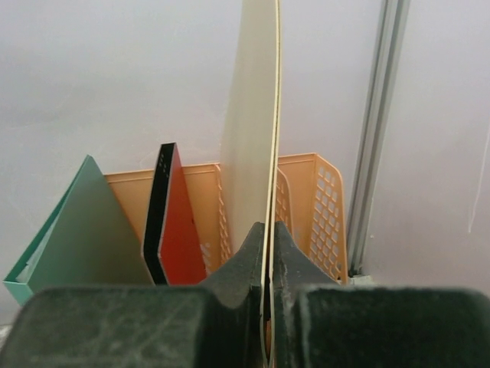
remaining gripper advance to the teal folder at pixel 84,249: 0.070 metres.
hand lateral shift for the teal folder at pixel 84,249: Left: 0.172 metres.
